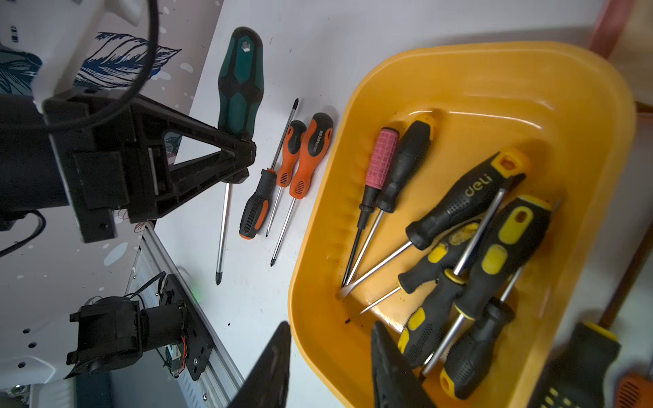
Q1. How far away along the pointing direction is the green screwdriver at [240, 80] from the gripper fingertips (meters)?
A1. 0.117 m

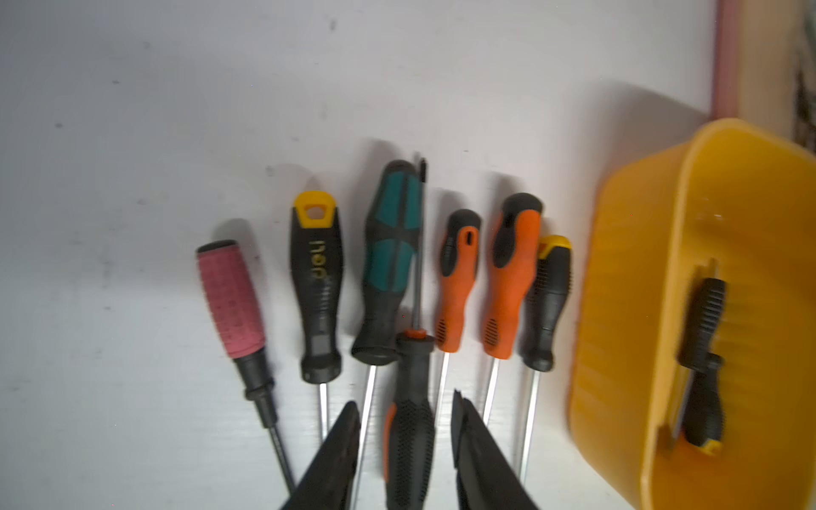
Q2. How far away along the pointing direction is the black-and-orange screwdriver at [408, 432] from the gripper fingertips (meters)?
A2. 0.036 m

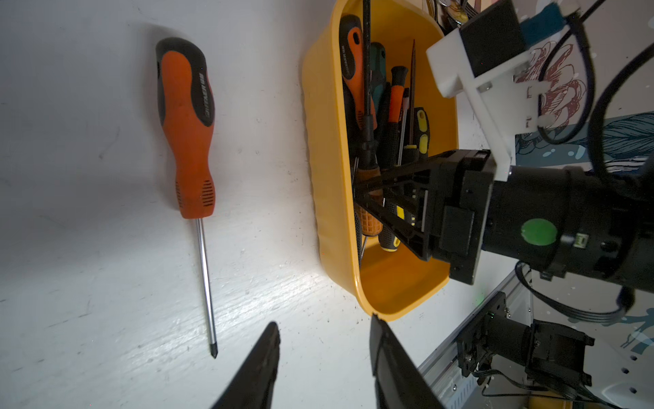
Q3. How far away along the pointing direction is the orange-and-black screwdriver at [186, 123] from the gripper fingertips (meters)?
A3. 0.076 m

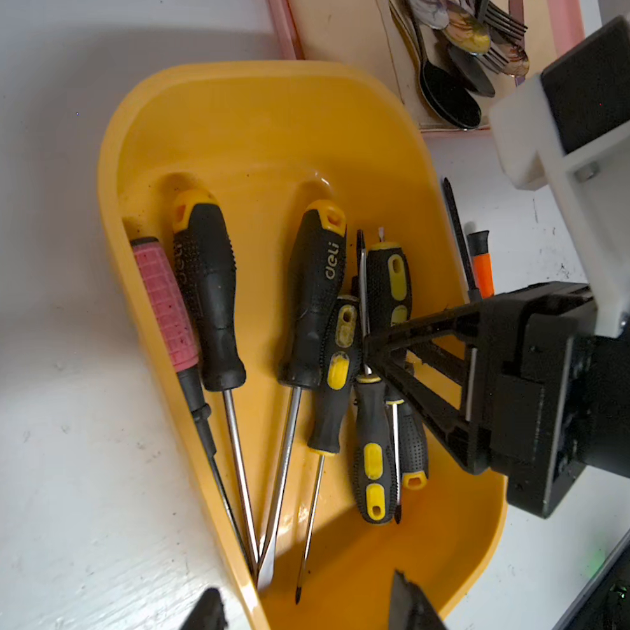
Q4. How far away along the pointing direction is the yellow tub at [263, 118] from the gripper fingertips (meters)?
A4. 0.160 m

